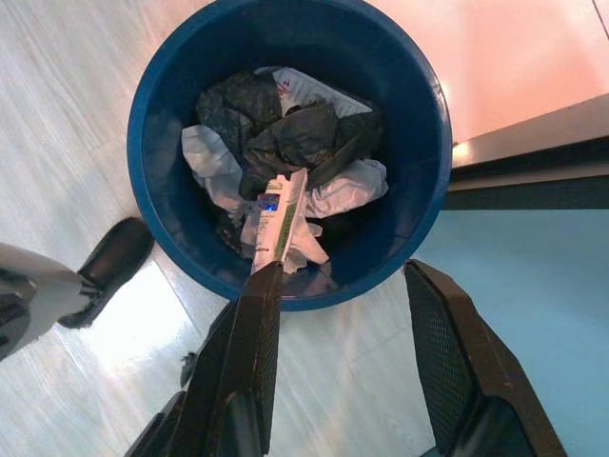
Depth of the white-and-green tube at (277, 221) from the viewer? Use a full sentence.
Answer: The camera is separated from the white-and-green tube at (277, 221) by 0.383 metres.
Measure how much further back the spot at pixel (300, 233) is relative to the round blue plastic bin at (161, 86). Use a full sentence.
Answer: Taking the round blue plastic bin at (161, 86) as the reference, the spot at pixel (300, 233) is farther away by 0.104 metres.
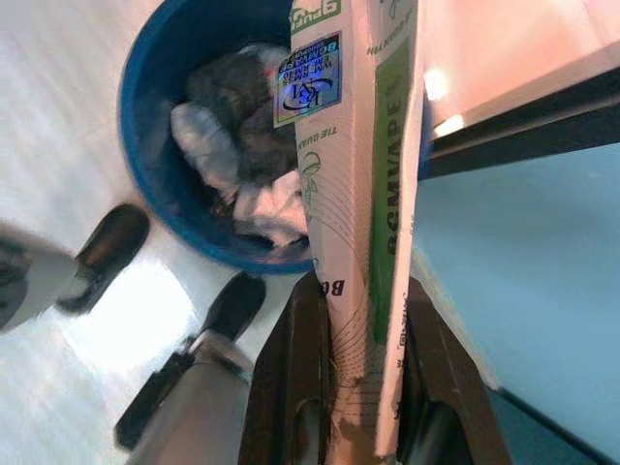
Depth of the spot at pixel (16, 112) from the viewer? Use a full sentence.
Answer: The camera is separated from the spot at pixel (16, 112) by 0.575 metres.
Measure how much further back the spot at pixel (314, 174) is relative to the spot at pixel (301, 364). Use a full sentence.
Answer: Taking the spot at pixel (301, 364) as the reference, the spot at pixel (314, 174) is farther away by 0.025 metres.
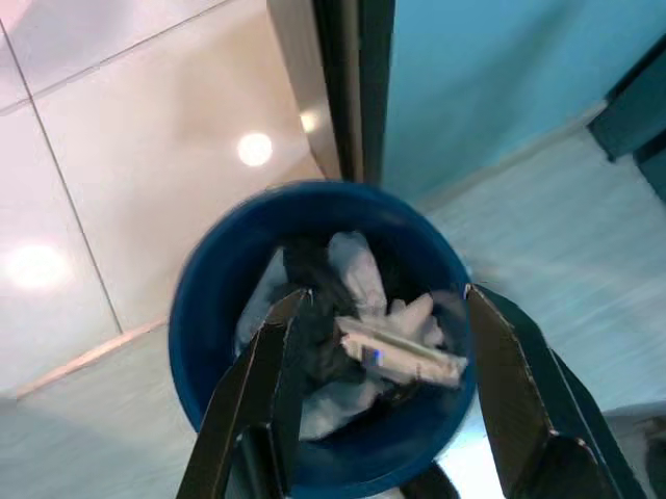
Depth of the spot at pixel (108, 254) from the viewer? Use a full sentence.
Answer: The camera is separated from the spot at pixel (108, 254) by 0.772 metres.
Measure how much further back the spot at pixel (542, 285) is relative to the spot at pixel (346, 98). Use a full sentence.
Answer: Taking the spot at pixel (346, 98) as the reference, the spot at pixel (542, 285) is farther away by 0.318 metres.
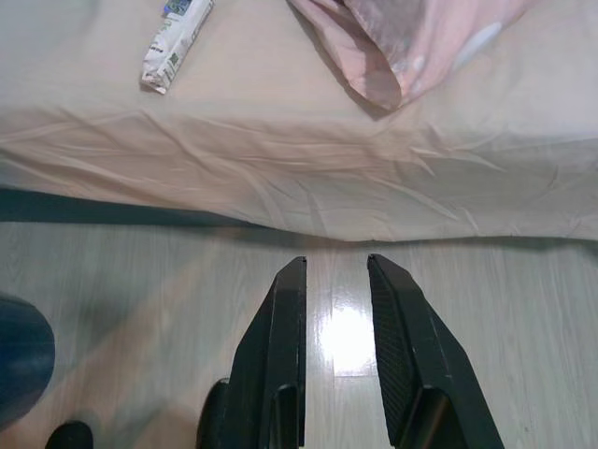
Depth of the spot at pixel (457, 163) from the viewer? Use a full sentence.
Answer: The camera is separated from the spot at pixel (457, 163) by 0.451 metres.
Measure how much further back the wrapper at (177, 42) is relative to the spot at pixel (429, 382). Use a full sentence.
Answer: Taking the spot at pixel (429, 382) as the reference, the wrapper at (177, 42) is farther away by 0.324 metres.
